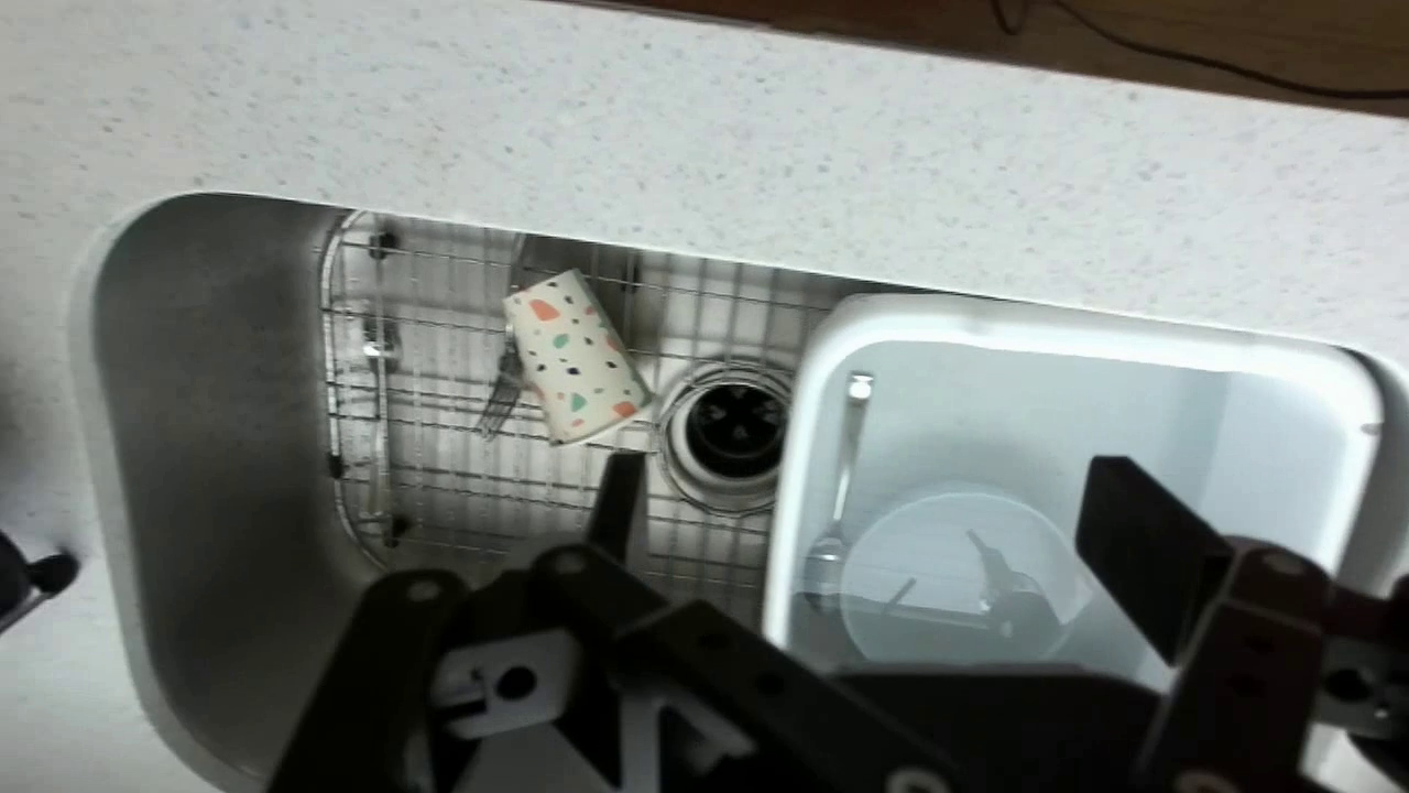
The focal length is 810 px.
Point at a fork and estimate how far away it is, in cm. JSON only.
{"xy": [503, 392], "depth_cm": 64.6}
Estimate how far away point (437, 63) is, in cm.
34.9
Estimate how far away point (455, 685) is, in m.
0.100
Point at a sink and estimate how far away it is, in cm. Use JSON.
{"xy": [210, 441], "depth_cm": 54.0}
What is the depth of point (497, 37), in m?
0.343
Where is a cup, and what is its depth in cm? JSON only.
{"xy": [579, 357], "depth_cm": 55.3}
